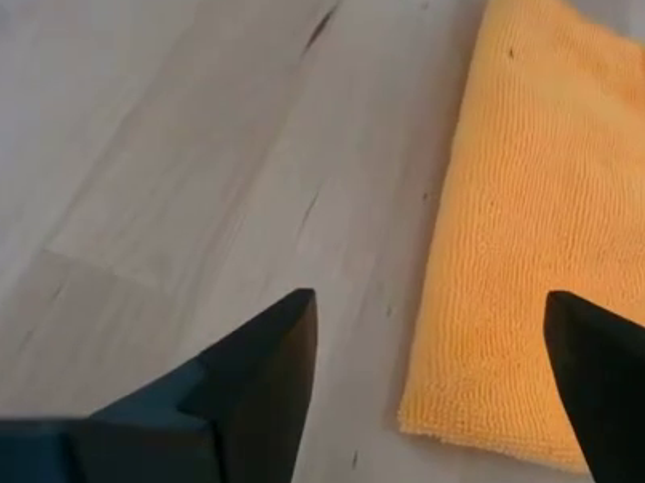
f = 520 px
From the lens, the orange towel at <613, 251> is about 18 cm away.
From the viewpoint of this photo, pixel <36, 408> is 14 cm away.
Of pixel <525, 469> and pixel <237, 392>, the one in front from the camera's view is pixel <237, 392>.
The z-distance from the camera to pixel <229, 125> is 18 cm.
